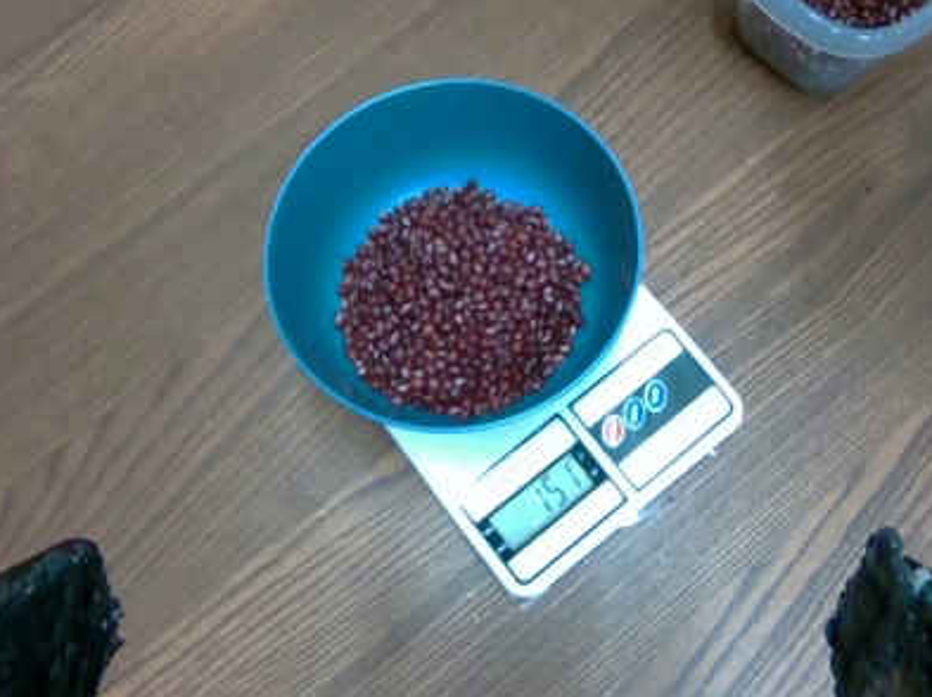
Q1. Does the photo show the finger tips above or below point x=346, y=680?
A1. In the photo, the finger tips are above point x=346, y=680.

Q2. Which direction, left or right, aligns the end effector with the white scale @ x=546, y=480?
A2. Right, that's it.

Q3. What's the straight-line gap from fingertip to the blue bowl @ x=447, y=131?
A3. Around 32.1cm to the blue bowl.

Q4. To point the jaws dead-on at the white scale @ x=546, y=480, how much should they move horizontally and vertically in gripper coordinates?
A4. It's 2.9cm right and 17.4cm down in the gripper's frame.

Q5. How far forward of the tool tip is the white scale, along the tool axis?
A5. 24.0cm more.

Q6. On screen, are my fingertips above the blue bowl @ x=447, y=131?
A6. No.

